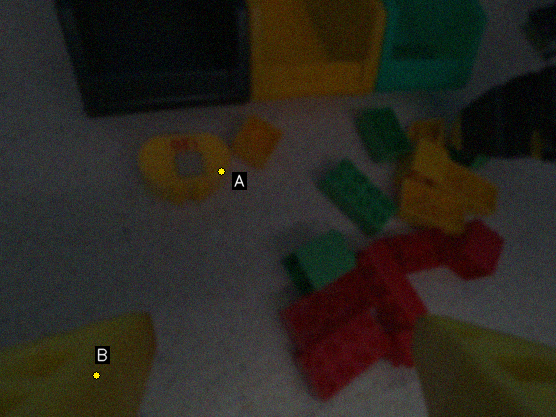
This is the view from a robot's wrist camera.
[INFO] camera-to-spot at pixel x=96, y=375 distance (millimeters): 66
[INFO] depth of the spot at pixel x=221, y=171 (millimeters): 242
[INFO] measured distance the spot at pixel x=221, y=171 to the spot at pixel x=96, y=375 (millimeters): 186
